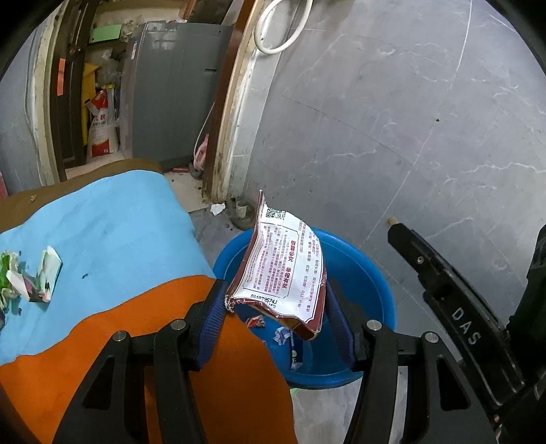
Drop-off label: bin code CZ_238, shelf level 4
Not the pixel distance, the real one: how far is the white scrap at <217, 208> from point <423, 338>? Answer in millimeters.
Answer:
949
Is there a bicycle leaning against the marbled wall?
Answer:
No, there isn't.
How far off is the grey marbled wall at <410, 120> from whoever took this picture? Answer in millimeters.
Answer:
380
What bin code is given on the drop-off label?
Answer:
CZ_238
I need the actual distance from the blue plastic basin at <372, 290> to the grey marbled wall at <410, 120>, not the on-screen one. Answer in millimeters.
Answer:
415
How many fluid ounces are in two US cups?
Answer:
There are 16 US fluid ounces in two US cups.
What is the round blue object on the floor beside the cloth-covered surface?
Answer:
It is a blue plastic basin.
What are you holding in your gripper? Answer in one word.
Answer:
Wrapper
